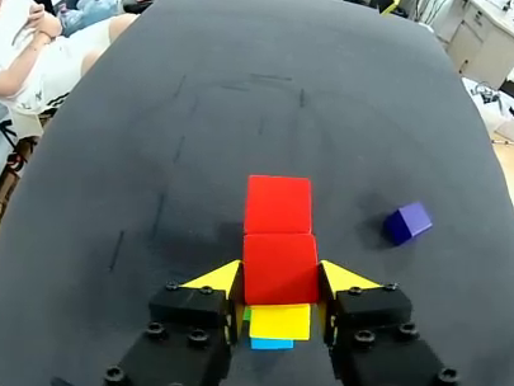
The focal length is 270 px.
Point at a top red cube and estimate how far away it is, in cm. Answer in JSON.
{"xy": [277, 202], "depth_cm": 12.3}
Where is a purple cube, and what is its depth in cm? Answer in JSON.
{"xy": [410, 220], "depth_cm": 22.6}
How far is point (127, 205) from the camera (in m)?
0.231
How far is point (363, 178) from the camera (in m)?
0.284
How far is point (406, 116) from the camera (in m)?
0.353
